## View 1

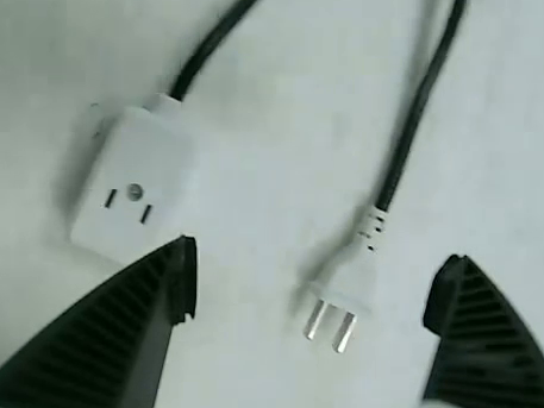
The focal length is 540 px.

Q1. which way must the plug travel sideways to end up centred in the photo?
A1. right

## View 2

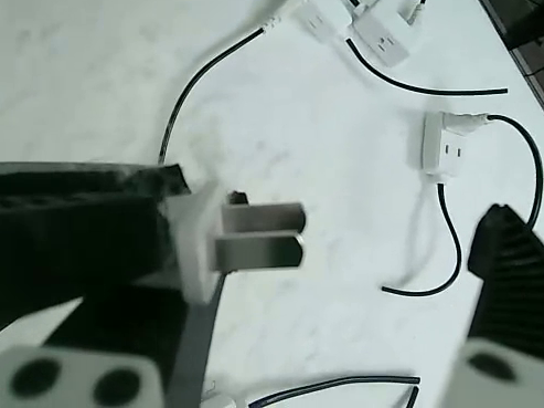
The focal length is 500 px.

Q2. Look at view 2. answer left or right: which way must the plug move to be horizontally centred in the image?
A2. left

